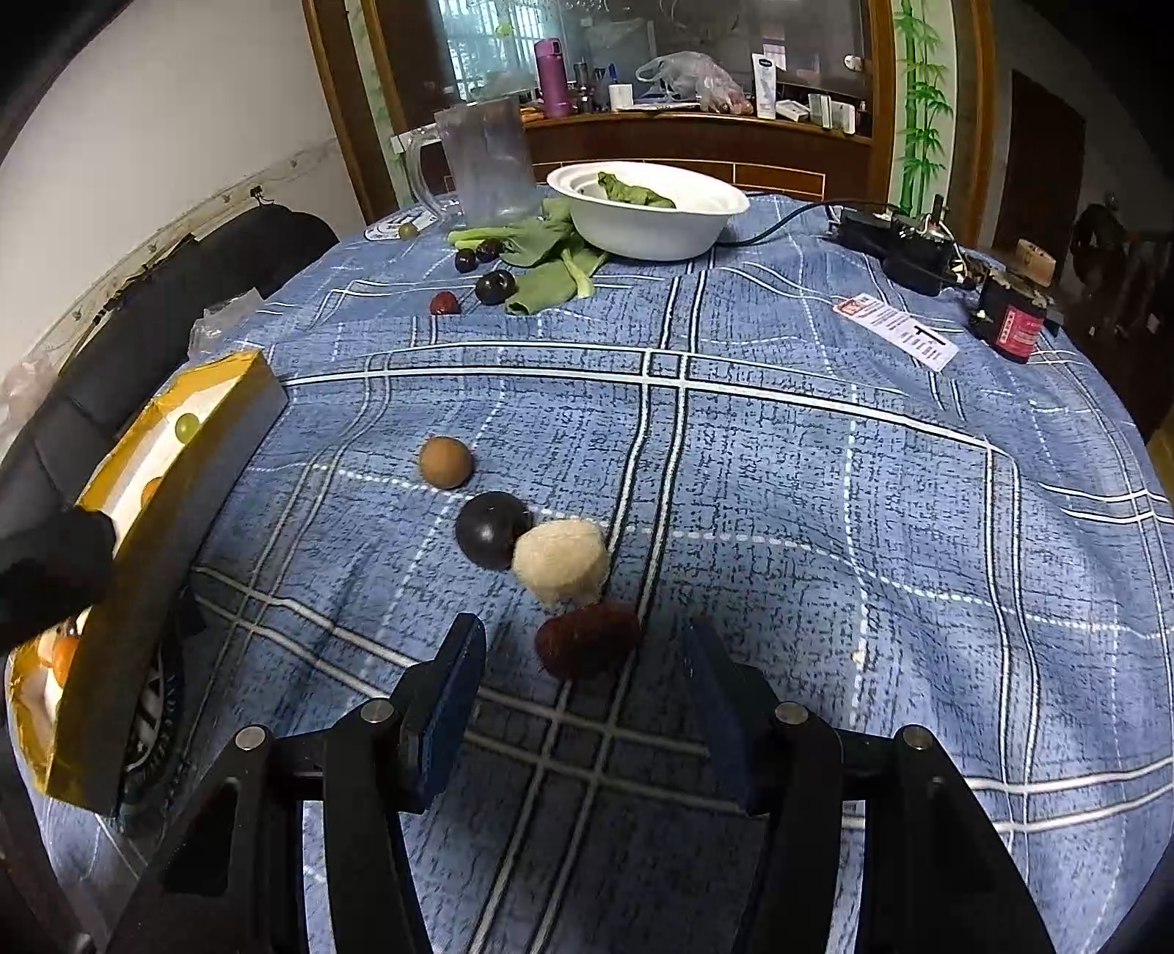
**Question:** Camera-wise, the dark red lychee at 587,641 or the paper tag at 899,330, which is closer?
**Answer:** dark red lychee

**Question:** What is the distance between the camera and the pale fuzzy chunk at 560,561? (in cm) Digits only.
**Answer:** 13.8

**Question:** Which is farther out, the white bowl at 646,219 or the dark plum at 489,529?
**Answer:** white bowl

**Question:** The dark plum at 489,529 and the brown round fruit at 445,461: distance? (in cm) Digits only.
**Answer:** 4.1

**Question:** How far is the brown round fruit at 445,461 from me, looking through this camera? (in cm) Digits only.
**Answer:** 17.2

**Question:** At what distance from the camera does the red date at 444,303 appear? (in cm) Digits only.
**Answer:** 27.4

